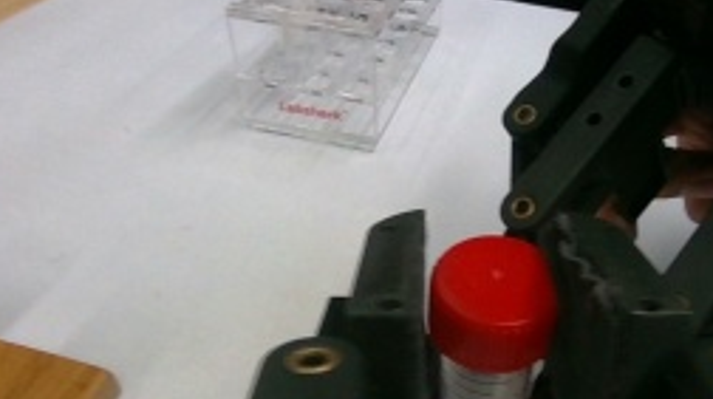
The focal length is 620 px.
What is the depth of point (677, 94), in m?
0.139
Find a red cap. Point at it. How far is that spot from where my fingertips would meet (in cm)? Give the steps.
Where the fingertips would meet: at (485, 285), depth ≈ 11.4 cm
Red cap: at (493, 301), depth ≈ 9.0 cm
Ahead = object depth - fingertip depth = 9.0 - 11.4 = -2.4 cm
Right of the fingertips ≈ -0.1 cm
Down from the fingertips ≈ 0.1 cm
Straight-line distance = √(ahead² + right² + down²) = √((-2.4)² + (-0.1)² + 0.1²) = 2.4 cm
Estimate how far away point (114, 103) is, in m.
0.372
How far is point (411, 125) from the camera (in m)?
0.374
